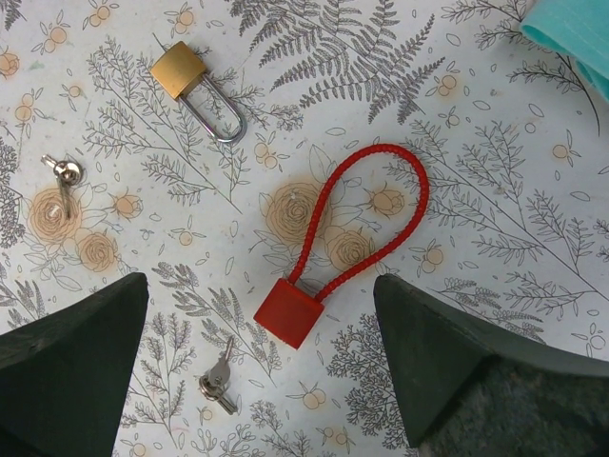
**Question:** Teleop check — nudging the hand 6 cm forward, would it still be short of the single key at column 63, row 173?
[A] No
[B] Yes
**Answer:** B

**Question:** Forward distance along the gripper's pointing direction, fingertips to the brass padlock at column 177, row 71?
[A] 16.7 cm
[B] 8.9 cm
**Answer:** A

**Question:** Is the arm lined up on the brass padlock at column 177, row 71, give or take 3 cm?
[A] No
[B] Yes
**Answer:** A

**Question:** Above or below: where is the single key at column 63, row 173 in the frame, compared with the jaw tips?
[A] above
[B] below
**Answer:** A

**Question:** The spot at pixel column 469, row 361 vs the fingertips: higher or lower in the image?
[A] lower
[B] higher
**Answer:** A

